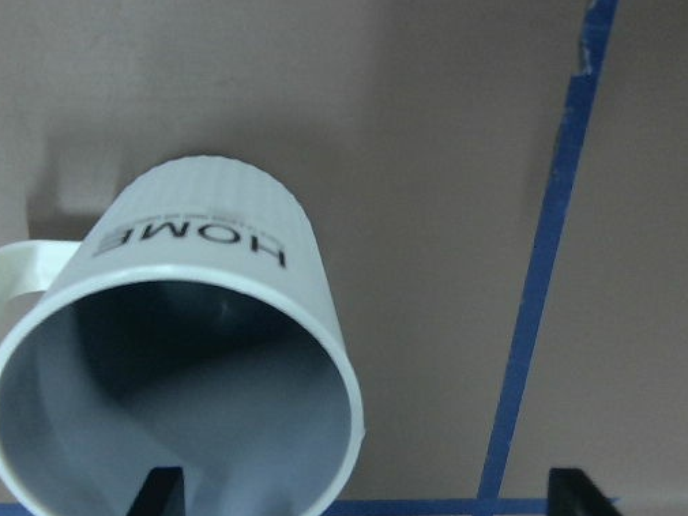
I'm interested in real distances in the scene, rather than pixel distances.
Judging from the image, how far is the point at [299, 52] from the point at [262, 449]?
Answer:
Taking depth into account, the point at [299, 52] and the point at [262, 449] are 12.5 centimetres apart.
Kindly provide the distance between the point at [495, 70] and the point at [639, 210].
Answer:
The direct distance between the point at [495, 70] and the point at [639, 210] works out to 8.0 centimetres.
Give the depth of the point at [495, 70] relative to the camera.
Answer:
The camera is separated from the point at [495, 70] by 21.4 centimetres.
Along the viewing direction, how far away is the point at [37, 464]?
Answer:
The camera is separated from the point at [37, 464] by 14.8 centimetres.
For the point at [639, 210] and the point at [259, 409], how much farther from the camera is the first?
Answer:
Relative to the camera, the point at [639, 210] is deeper than the point at [259, 409] by 3.8 centimetres.
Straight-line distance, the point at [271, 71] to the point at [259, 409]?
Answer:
The distance of the point at [271, 71] from the point at [259, 409] is about 11.0 centimetres.
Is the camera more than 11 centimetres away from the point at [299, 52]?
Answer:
Yes.
